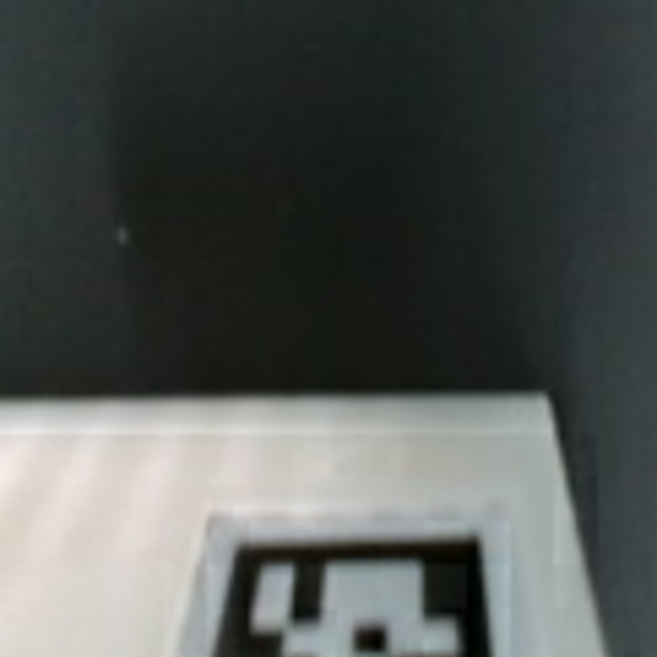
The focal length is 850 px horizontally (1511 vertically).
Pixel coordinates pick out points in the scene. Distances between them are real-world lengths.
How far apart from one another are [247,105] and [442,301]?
0.021m

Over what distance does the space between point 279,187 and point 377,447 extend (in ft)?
0.056

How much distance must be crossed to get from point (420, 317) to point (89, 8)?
0.035 meters

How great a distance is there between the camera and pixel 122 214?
0.278 feet

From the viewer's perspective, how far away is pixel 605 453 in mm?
84

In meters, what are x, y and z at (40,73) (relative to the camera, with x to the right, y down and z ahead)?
(-0.026, -0.013, 0.083)

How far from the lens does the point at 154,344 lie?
8.7 centimetres

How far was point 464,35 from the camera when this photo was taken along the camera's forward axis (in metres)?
0.078

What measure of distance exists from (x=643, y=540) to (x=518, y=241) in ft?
0.074

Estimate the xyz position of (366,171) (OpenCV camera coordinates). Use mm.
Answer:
(4, -8, 81)

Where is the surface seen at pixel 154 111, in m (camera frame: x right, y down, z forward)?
(-0.016, -0.011, 0.083)

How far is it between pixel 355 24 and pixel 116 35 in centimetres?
2.2

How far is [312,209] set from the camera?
8.3 cm

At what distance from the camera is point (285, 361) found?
86mm

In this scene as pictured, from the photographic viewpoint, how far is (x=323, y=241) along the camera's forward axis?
0.083 metres

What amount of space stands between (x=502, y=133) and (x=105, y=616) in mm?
42

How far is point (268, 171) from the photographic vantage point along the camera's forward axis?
82 millimetres

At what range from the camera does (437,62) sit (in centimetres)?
7.9
